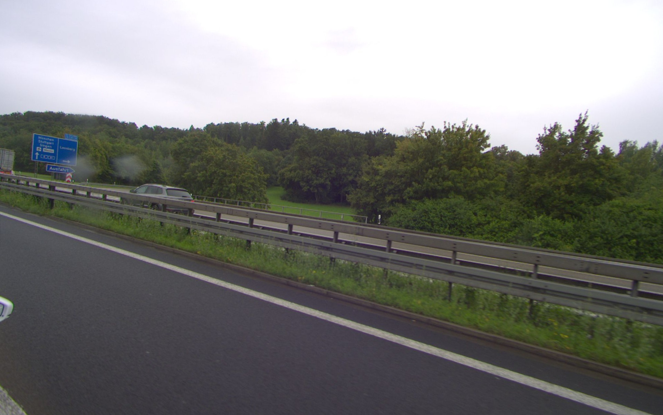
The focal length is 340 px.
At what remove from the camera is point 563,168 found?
21.2m

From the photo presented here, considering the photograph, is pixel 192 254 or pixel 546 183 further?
pixel 546 183

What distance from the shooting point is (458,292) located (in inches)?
260

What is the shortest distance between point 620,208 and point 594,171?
2.42 meters

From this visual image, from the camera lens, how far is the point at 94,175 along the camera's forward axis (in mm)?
77637

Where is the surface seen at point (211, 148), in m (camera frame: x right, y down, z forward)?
(-15.24, -8.22, 42.84)

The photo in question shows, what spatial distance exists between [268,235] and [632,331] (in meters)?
6.96

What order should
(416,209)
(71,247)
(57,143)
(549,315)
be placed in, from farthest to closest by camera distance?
(57,143)
(416,209)
(71,247)
(549,315)

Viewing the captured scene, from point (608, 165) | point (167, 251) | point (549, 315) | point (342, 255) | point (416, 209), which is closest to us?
point (549, 315)

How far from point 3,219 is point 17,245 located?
17.6 feet

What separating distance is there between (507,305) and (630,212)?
1803 centimetres

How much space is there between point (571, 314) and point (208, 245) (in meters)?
8.08

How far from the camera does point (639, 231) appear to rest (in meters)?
17.9

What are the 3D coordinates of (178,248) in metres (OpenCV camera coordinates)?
(-4.23, 0.82, 9.33)

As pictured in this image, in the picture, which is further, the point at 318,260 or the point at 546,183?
the point at 546,183

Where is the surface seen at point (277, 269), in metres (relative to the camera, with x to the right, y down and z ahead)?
(-1.22, 1.11, 7.51)

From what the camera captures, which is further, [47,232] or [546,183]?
[546,183]

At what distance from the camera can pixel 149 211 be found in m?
10.7

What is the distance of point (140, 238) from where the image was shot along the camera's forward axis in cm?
1027

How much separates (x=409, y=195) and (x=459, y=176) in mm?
3870

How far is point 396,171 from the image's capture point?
27443 millimetres

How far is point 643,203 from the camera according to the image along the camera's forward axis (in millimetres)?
18452

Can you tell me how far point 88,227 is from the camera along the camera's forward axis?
1183 cm
